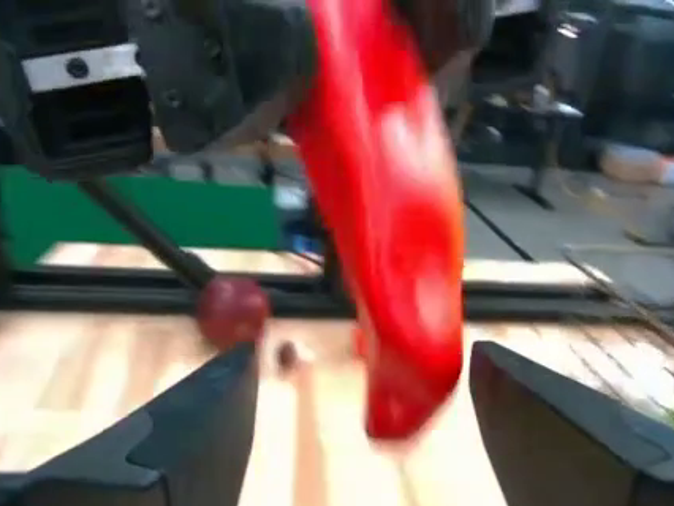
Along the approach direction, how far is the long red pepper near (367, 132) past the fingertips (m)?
~0.01 m.
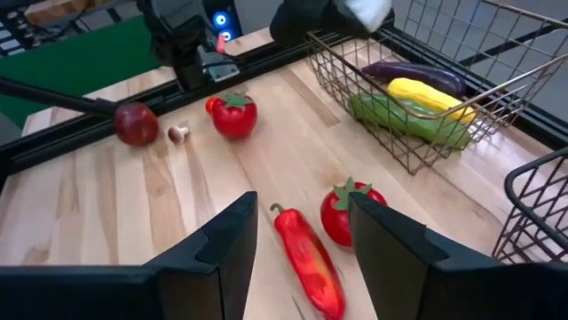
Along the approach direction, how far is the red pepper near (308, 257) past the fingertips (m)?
~0.13 m.
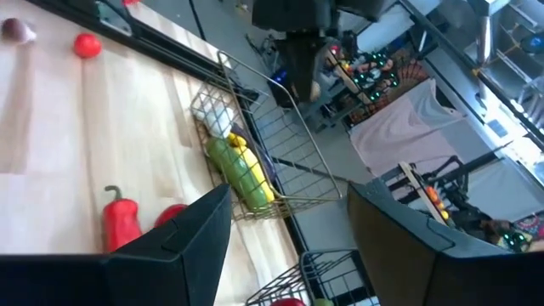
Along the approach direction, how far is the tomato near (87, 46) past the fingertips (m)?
~0.32 m.
